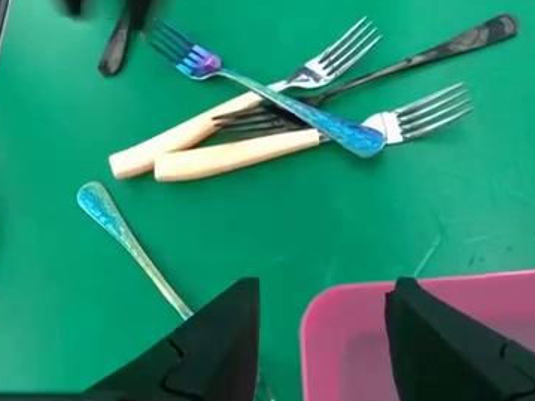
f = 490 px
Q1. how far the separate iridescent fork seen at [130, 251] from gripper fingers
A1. 23.1cm.

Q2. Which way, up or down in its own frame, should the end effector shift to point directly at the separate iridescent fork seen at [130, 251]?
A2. Down.

